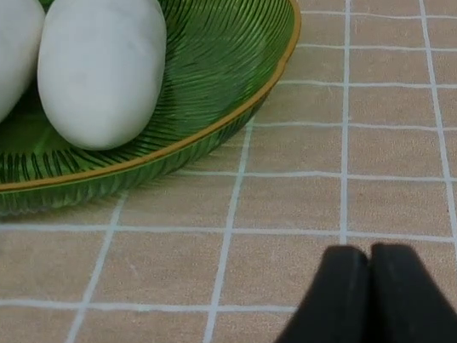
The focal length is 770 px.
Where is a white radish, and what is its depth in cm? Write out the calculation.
Pixel: (102, 42)
Edge pixels: (39, 51), (164, 70)
Size in the image = sqrt((164 - 39)^2 + (70 - 51)^2) = 126 px
True size ≈ 5.7 cm
Depth = focal length * true size / size in the image = 770 * 5.7 / 126 = 34.8 cm
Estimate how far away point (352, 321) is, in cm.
9.1
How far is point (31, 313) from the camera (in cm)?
29.1
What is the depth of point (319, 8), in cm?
49.7
